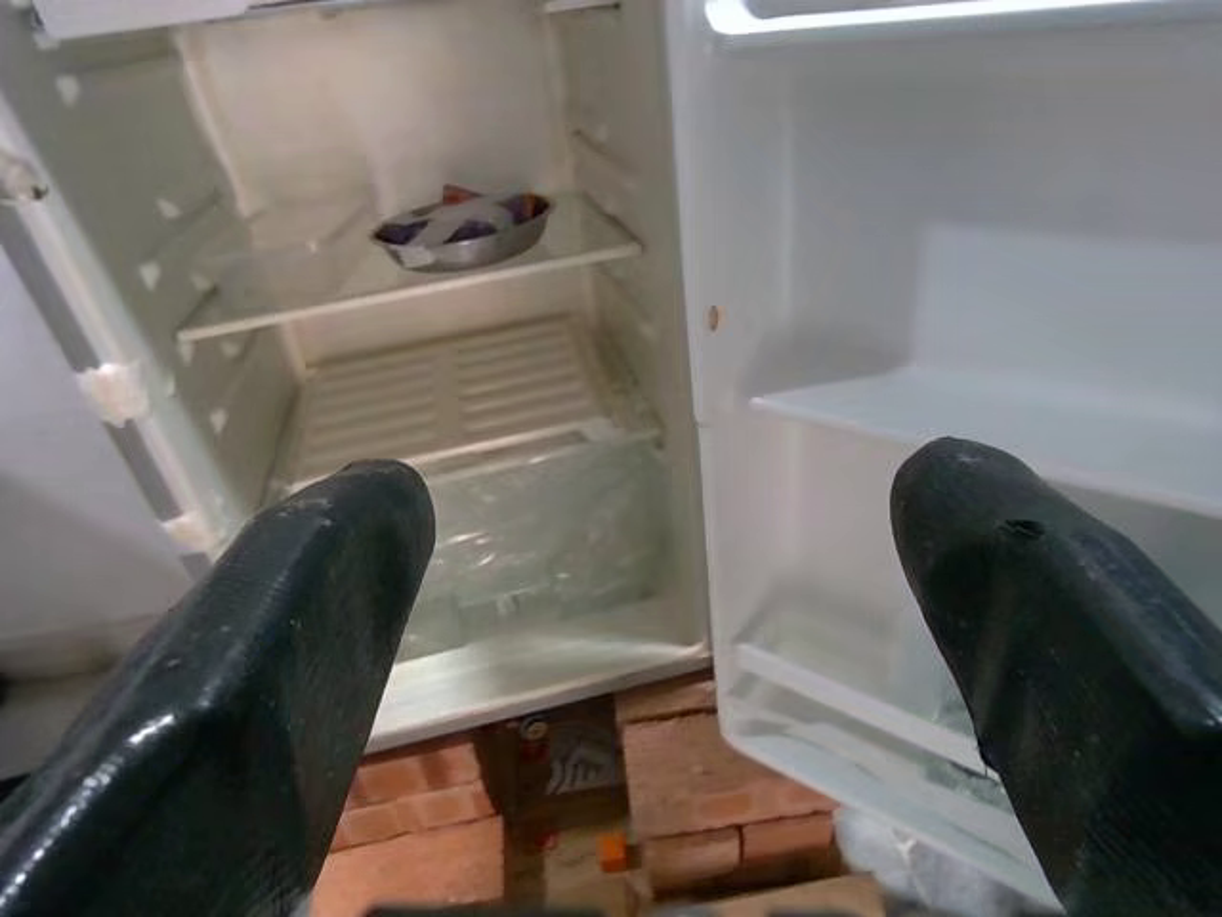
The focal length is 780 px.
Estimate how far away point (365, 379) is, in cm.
86.4
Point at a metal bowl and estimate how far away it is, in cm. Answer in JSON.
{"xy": [489, 243], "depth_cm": 64.2}
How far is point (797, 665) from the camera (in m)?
0.59
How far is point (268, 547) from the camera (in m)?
0.07
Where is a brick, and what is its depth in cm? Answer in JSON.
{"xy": [684, 860], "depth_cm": 78.5}
